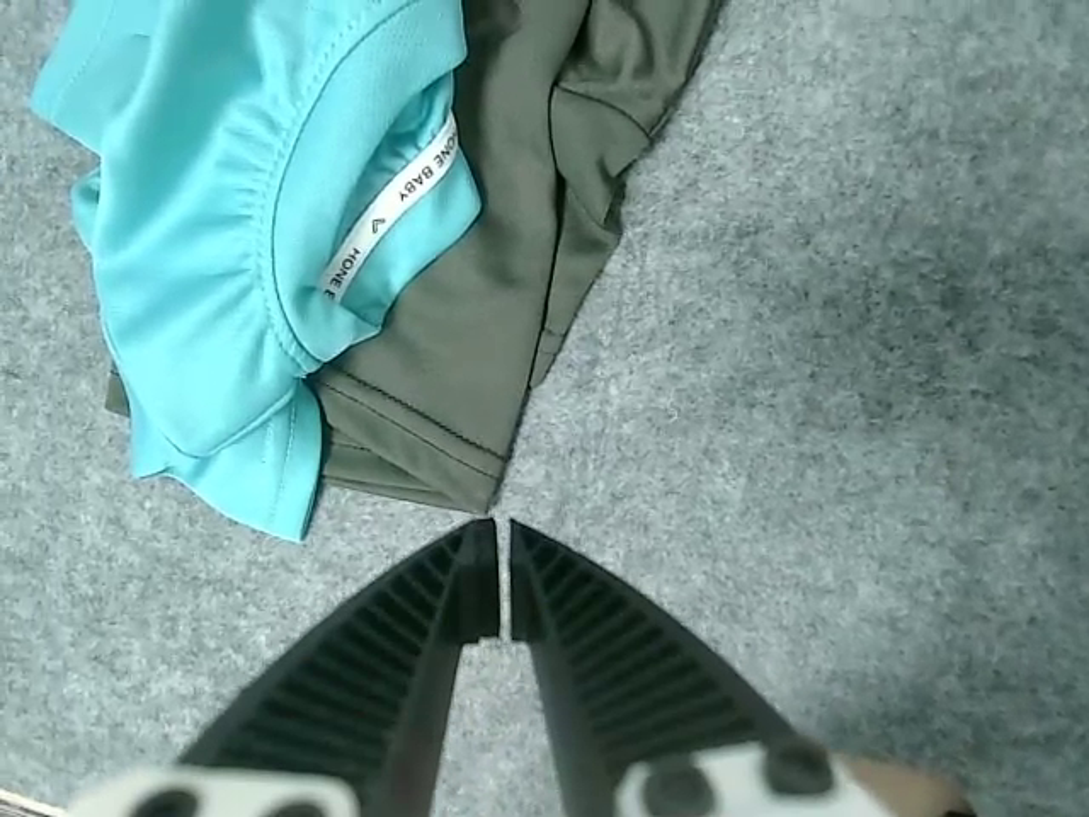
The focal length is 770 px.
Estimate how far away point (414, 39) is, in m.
0.20
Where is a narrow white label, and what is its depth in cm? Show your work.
Location: (426, 171)
Endpoints: (323, 289), (456, 130)
Size in pixels = √((456 − 323)² + (289 − 130)²) = 207 px
Real size ≈ 6.1 cm
Distance = focal length × real size ÷ size in pixels = 770 × 6.1 ÷ 207 = 22.7 cm
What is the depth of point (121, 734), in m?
0.28
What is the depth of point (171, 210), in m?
0.22
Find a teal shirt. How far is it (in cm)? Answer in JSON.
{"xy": [281, 177], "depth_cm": 20.5}
